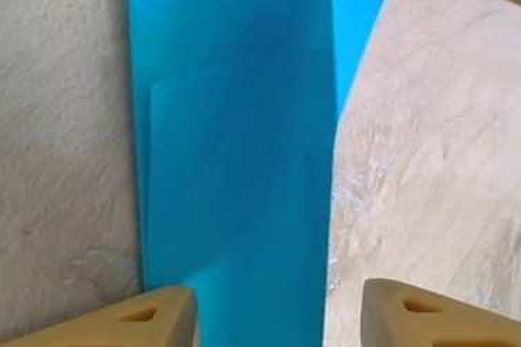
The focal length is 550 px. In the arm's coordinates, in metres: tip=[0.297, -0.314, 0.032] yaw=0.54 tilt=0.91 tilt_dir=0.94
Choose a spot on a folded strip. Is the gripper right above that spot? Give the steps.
Folded strip: pixel (227, 55)
Where the gripper would land: (225, 284)
Gap right in the image ≈ 0.000 m
Gap up in the image ≈ 0.043 m
Image right, in the arm's axes = (cos(yaw), sin(yaw)) = (cos(0.54), sin(0.54)) = (0.858, 0.514)
Image up, in the arm's axes = (-sin(yaw), cos(yaw)) = (-0.514, 0.858)
Move = gap right × image right + gap up × image up = 0.000 × (0.858, 0.514) + 0.043 × (-0.514, 0.858) = (-0.022, 0.037) m
Target = tip + move = (0.297, -0.314) + (-0.022, 0.037) = (0.275, -0.277) m
Length of the move = √((-0.022)² + 0.037²) = 0.043 m
Lined up (within 0.02 m)? 0.043 ≥ 0.02, so no
